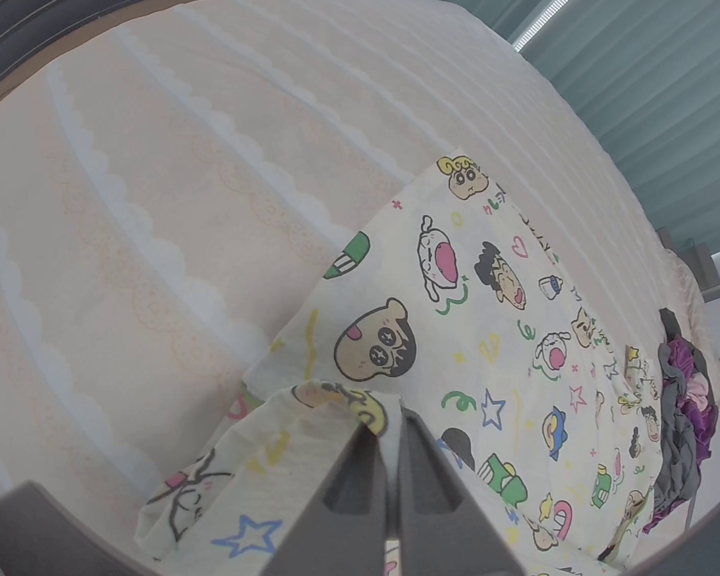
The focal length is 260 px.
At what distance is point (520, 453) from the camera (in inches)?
5.51

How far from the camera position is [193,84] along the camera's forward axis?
0.145m

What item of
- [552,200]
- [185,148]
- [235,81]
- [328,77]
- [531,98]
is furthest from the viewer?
[531,98]

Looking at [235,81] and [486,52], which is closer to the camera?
[235,81]

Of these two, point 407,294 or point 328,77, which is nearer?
point 407,294

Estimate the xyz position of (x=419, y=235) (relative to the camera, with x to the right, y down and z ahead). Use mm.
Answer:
(39, -35, 168)

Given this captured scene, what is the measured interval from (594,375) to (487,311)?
6.69 inches

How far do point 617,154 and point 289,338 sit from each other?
1636 mm

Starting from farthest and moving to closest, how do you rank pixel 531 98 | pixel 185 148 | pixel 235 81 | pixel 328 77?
1. pixel 531 98
2. pixel 328 77
3. pixel 235 81
4. pixel 185 148

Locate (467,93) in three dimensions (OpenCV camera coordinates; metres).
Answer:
(0.141, -0.266, 0.283)

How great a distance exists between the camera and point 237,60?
0.166 m

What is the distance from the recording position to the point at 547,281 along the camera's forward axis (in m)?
0.207

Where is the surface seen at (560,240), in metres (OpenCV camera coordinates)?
(0.231, -0.053, 0.247)

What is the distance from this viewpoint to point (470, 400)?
0.140m

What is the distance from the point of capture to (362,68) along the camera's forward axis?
216 mm

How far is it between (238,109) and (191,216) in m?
0.091

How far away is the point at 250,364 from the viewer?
0.114 metres

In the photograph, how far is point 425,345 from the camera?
143mm

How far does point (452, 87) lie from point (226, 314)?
1.185 ft

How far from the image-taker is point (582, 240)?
0.908ft

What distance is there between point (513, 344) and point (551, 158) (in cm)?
36.1

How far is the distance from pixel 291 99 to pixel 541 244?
26.0 cm

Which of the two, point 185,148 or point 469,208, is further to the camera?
point 469,208
